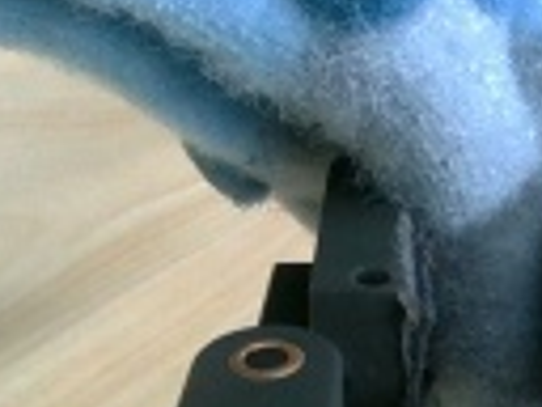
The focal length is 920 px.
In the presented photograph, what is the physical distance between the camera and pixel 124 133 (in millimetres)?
293

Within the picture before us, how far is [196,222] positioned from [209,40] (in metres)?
0.217

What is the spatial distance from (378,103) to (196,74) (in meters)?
0.017

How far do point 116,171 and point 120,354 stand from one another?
57 millimetres

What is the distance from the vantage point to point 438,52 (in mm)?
82

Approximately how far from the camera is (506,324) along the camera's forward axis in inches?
3.25

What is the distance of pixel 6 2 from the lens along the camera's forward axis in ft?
0.276

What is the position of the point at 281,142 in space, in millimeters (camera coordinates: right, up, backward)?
(1, 6, -89)

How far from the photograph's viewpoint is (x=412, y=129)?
0.266ft

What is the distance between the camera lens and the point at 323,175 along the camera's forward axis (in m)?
0.089

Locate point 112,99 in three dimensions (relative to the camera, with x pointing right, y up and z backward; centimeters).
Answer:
(-4.8, 3.3, -29.5)

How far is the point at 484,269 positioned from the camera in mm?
82

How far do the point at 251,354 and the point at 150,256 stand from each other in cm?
21.5

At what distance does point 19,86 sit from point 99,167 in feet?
0.104

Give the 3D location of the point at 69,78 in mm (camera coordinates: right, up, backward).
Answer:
(-59, 38, -286)

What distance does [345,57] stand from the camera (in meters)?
0.081

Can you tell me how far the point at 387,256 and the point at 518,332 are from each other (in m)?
0.019

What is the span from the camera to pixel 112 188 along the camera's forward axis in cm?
27.9
